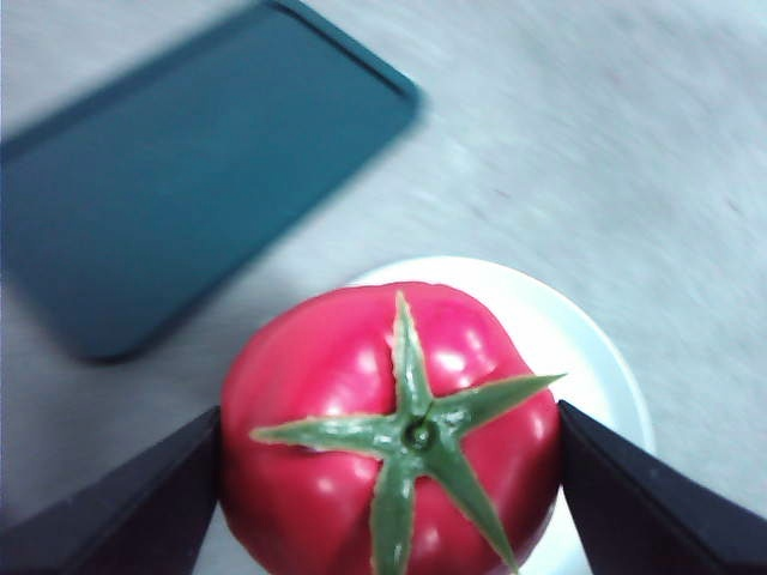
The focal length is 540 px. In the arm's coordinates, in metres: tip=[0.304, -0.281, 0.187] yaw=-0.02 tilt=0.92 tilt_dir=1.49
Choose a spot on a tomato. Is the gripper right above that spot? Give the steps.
Tomato: at (390, 433)
Spot straight below the gripper: (396, 418)
Error right in the picture ≈ -0.003 m
Error up in the picture ≈ -0.009 m
Picture right, in the arm's axes = (cos(yaw), sin(yaw)) = (cos(-0.02), sin(-0.02)) = (1.000, -0.020)
Picture up, in the arm's axes = (-sin(yaw), cos(yaw)) = (0.020, 1.000)
Move = error right × picture right + error up × picture up = -0.003 × (1.000, -0.020) + (-0.009) × (0.020, 1.000) = (-0.003, -0.009) m
Goal = tip + move = (0.304, -0.281) + (-0.003, -0.009) = (0.301, -0.290) m
Distance to move = √((-0.003)² + (-0.009)²) = 0.009 m
Lined up (within 0.02 m)? 0.009 < 0.02, so yes
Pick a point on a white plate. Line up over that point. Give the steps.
White plate: at (599, 361)
Spot straight below the gripper: (396, 418)
Error right in the picture ≈ 0.125 m
Error up in the picture ≈ 0.084 m
Picture right, in the arm's axes = (cos(yaw), sin(yaw)) = (cos(-0.02), sin(-0.02)) = (1.000, -0.020)
Picture up, in the arm's axes = (-sin(yaw), cos(yaw)) = (0.020, 1.000)
Move = error right × picture right + error up × picture up = 0.125 × (1.000, -0.020) + 0.084 × (0.020, 1.000) = (0.127, 0.082) m
Goal = tip + move = (0.304, -0.281) + (0.127, 0.082) = (0.431, -0.199) m
Distance to move = √(0.127² + 0.082²) = 0.151 m
Lined up to begin with (within 0.02 m)? 0.151 ≥ 0.02, so no
